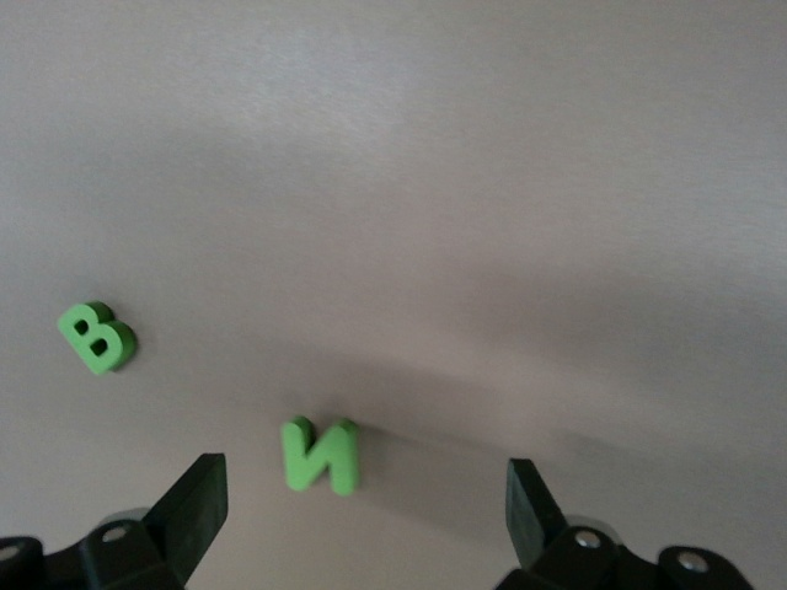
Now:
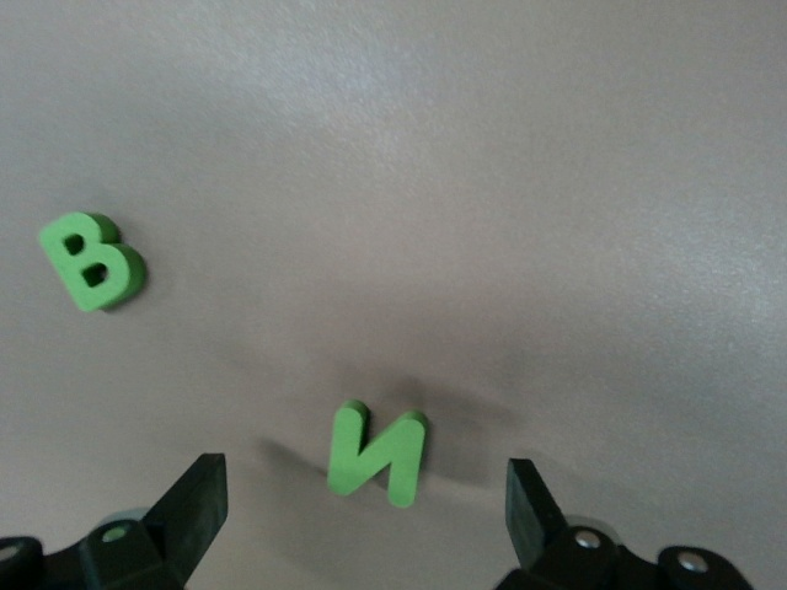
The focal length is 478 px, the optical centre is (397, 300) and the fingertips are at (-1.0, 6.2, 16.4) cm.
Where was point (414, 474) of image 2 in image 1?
[350, 468]
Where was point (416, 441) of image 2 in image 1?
[344, 444]
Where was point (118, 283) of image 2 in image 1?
[116, 351]
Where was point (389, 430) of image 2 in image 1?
[325, 437]
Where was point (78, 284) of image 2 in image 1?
[88, 355]
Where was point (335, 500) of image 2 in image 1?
[294, 495]
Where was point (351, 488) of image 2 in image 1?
[302, 485]
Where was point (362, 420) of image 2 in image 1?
[304, 431]
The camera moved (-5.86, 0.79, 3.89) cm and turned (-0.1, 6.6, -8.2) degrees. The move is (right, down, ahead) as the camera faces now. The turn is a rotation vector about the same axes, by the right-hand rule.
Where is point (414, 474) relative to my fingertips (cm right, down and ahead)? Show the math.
Same point in image 1: (350, 468)
Lens distortion: small
With the camera's turn undone = (350, 468) rotated by (0.1, -6.6, 8.2) degrees = (270, 458)
Shift in x = 270 - 414 = -144 px
Pixels from centre = 270 - 397 = -127 px
Depth = (focal length * move right - pixels from centre * move ahead) / shift = (478 * (-5.86) - (-127) * 3.89) / (-144) = (-2801.08 - (-494.03)) / (-144) = -2307.05 / (-144) = 16.0 cm
Right of the camera = (x - centre x) * depth / focal length = (414 - 397) * 16.0 / 478 = 0.6 cm
Down from the camera = (y - centre y) * depth / focal length = (474 - 300) * 16.0 / 478 = 5.8 cm
From the fingertips = (right, down, depth) - fingertips = (0.6, 5.8, 16.0) - (-1.0, 6.2, 16.4) = (1.6, -0.4, -0.4) cm
Is that point where the fingertips would close? yes
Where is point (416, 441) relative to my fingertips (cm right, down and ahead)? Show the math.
Same point in image 1: (344, 444)
Lens distortion: small
With the camera's turn undone = (344, 444) rotated by (0.1, -6.6, 8.2) degrees = (267, 433)
Shift in x = 267 - 416 = -149 px
Pixels from centre = 267 - 397 = -130 px
Depth = (focal length * move right - pixels from centre * move ahead) / shift = (478 * (-5.86) - (-130) * 3.89) / (-149) = (-2801.08 - (-505.7)) / (-149) = -2295.38 / (-149) = 15.4 cm
Right of the camera = (x - centre x) * depth / focal length = (416 - 397) * 15.4 / 478 = 0.6 cm
Down from the camera = (y - centre y) * depth / focal length = (441 - 300) * 15.4 / 478 = 4.5 cm
From the fingertips = (right, down, depth) - fingertips = (0.6, 4.5, 15.4) - (-1.0, 6.2, 16.4) = (1.6, -1.7, -1.0) cm
Is that point where the fingertips would close? maybe
